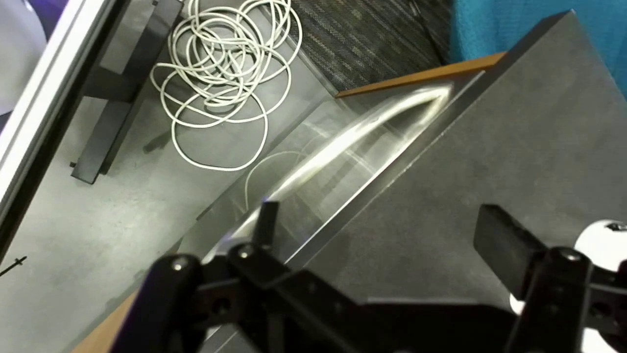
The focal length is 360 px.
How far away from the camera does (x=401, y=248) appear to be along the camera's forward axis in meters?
0.39

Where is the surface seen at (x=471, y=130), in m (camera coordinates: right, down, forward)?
(0.169, -0.051, 0.386)

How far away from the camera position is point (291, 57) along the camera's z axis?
112.9 cm

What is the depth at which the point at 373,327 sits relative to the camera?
7.4cm

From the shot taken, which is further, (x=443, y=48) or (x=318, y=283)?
(x=443, y=48)

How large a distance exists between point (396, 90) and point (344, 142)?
21.7 cm

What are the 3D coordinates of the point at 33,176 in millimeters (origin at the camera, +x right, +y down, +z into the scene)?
(-315, -1, 404)

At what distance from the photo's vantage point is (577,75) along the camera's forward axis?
0.41 metres

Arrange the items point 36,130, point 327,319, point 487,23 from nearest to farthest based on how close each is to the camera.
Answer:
point 327,319 → point 36,130 → point 487,23

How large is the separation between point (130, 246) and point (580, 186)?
1148 mm

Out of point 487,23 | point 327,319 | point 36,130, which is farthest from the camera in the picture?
point 487,23

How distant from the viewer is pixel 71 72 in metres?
0.38

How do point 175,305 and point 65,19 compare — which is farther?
point 65,19

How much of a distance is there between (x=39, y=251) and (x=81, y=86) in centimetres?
92.5

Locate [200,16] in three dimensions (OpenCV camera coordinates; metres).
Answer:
(-0.337, -0.478, 1.069)

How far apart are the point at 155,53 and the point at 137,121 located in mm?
208

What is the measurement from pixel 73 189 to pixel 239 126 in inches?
20.47

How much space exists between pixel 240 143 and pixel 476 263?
870 millimetres

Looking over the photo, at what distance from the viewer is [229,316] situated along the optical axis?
114 millimetres

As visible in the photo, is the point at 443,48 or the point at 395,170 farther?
the point at 443,48

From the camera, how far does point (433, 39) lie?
1196 mm

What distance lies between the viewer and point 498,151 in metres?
0.40

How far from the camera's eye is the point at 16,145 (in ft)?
1.21
